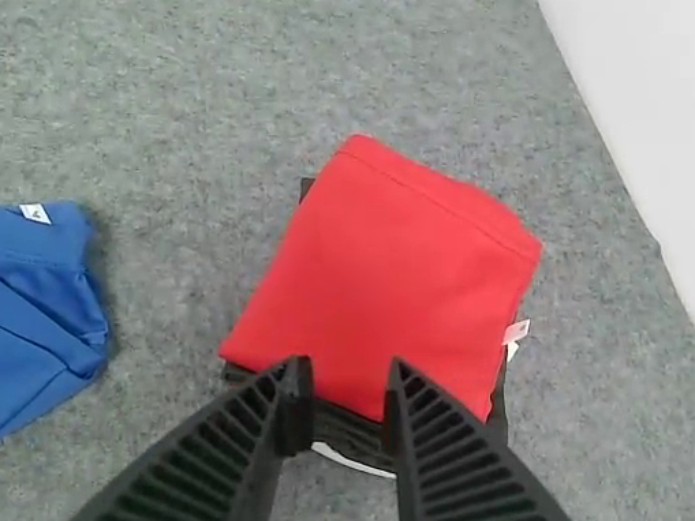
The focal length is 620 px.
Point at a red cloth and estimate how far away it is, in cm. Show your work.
Position in the image: (399, 261)
Edge pixels: (281, 241), (501, 343)
Apparent size = √((501 − 281)² + (343 − 241)²) = 242 px
True size ≈ 13.6 cm
Depth = focal length × true size ÷ apparent size = 620 × 13.6 ÷ 242 = 34.8 cm
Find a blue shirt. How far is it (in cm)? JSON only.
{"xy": [7, 328], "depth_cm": 31.4}
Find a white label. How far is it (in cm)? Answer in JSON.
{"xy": [32, 212], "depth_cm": 34.0}
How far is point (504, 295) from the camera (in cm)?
36.3
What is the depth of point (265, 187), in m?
0.413
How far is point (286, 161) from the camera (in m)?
0.427
